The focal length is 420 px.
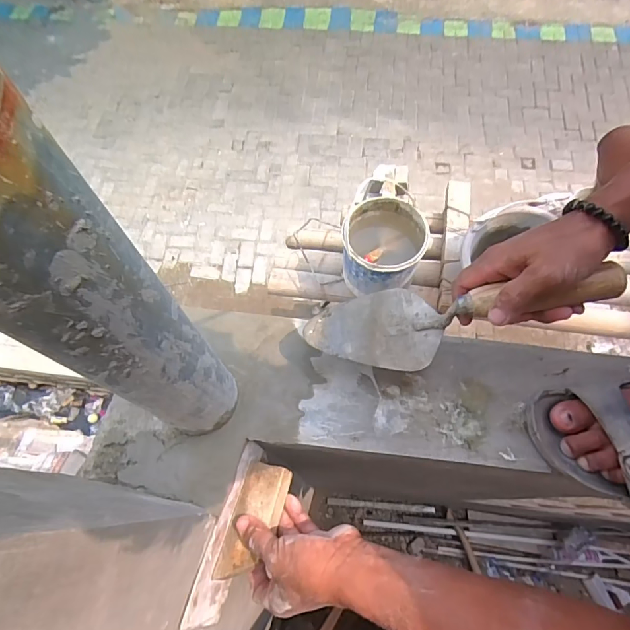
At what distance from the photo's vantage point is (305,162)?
2660mm

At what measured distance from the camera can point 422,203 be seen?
2.609 meters

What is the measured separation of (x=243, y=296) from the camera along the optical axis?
8.270 ft

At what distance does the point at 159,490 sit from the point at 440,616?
0.256m

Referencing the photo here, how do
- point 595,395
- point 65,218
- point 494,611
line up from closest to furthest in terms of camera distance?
point 65,218, point 494,611, point 595,395

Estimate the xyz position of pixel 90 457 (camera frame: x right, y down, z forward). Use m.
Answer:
(-0.216, 0.137, 0.404)

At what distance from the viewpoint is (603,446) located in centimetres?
38.4

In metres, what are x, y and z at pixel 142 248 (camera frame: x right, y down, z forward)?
(-1.073, -0.412, 2.614)

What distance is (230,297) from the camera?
2.520 meters

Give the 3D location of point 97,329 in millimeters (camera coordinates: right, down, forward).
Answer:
(-103, 7, 199)

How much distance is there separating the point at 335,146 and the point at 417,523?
2198mm

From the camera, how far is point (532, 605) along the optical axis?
0.932ft

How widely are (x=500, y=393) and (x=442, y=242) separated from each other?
2.266ft

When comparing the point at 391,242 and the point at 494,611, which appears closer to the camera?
the point at 494,611

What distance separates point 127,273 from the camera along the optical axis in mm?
202

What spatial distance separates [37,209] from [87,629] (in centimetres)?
19.2

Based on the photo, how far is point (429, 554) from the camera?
1742 mm

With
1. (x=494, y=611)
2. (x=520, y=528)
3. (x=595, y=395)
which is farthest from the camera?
(x=520, y=528)

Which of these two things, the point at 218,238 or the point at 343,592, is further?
the point at 218,238

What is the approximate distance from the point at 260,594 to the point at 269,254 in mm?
2238

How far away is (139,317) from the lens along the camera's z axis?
0.220 meters

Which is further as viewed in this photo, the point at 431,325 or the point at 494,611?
the point at 431,325

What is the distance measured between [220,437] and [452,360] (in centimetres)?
25.1
